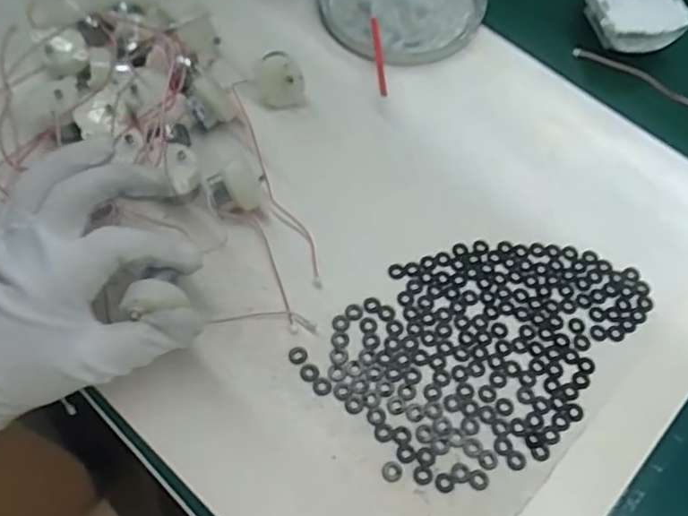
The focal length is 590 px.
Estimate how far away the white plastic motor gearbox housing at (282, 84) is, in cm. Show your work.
Endpoints: (279, 51), (279, 111)
Real span ≈ 4.2 cm
Span in the image = 111 − 51 = 60 px
Distance = focal length × real span / span in the image = 590 × 4.2 / 60 = 41.3 cm
